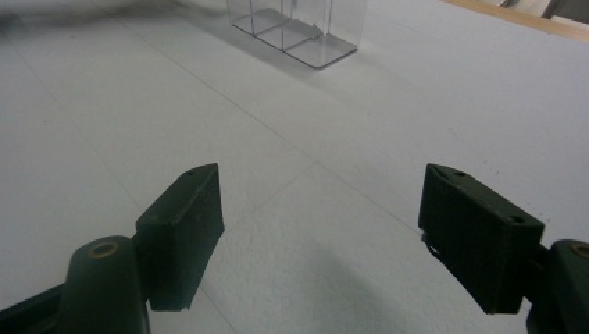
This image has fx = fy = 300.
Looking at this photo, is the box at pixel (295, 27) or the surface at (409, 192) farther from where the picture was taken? The box at pixel (295, 27)
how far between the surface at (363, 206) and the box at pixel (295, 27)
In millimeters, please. 163 millimeters
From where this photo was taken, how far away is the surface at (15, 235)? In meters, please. 0.151 meters
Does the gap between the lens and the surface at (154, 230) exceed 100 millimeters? No
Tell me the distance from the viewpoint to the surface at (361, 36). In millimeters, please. 293 millimeters
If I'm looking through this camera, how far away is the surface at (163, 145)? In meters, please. 0.194 meters
